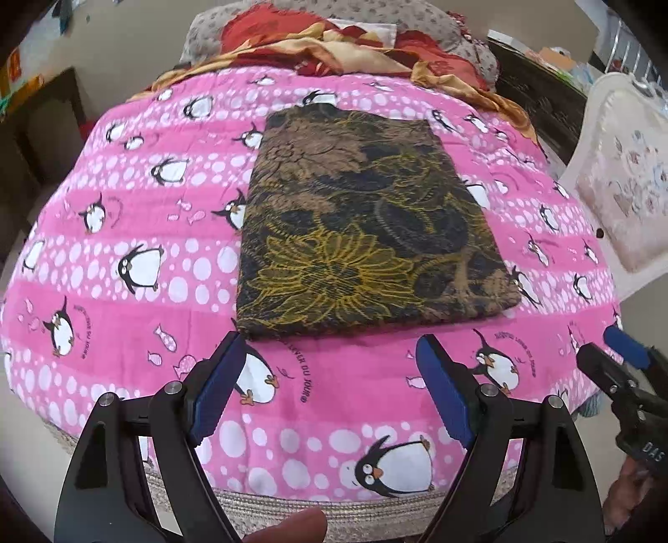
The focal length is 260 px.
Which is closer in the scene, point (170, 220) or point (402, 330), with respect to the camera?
point (402, 330)

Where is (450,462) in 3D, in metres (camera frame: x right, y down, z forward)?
(0.079, 0.125, 0.122)

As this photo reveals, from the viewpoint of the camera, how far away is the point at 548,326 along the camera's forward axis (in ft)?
0.640

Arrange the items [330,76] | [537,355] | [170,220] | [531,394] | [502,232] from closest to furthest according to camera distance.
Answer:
[531,394]
[537,355]
[170,220]
[502,232]
[330,76]

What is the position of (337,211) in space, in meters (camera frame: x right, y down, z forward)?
(0.005, -0.047, 0.196)

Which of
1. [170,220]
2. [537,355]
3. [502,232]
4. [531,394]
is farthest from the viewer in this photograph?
[502,232]

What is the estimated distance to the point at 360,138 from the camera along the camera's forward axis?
0.851 ft

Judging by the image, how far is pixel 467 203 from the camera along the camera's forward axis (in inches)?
8.29

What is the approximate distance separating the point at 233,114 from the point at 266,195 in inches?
8.18

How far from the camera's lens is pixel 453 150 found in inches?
11.77

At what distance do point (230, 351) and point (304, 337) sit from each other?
3.28 inches

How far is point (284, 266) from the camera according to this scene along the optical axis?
17.7 cm

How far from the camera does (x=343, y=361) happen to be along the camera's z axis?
167 millimetres

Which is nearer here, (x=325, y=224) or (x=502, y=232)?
(x=325, y=224)

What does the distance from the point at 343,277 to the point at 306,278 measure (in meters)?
0.025

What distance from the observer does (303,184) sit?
211 millimetres

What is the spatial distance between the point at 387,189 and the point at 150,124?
37.9 centimetres

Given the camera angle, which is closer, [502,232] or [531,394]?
[531,394]

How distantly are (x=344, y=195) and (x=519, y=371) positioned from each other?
0.211 m

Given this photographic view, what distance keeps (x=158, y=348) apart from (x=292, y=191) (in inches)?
6.57

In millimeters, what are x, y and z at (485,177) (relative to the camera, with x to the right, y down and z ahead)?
(215, -132, 293)

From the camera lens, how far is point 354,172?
21.9 cm

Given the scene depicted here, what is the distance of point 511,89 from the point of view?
2.599 ft
